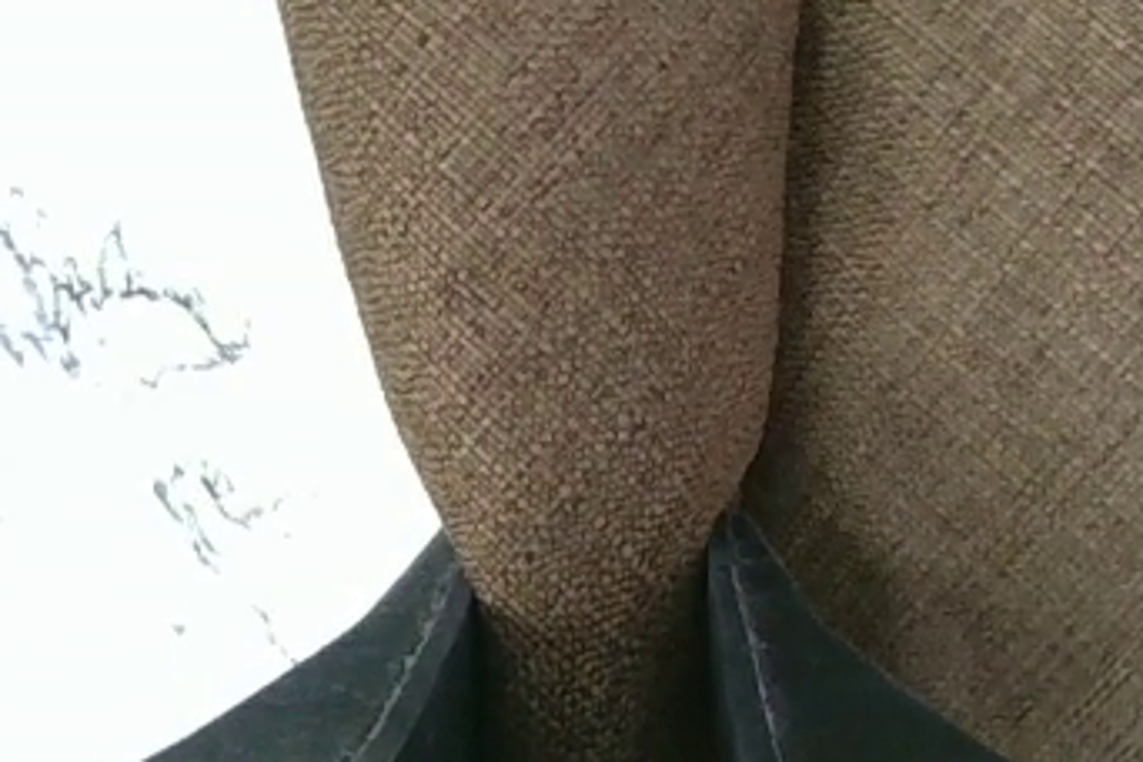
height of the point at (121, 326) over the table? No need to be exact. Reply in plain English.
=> Its height is 0.00 meters.
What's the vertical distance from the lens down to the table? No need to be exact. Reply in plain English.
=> The camera is at 0.13 meters.
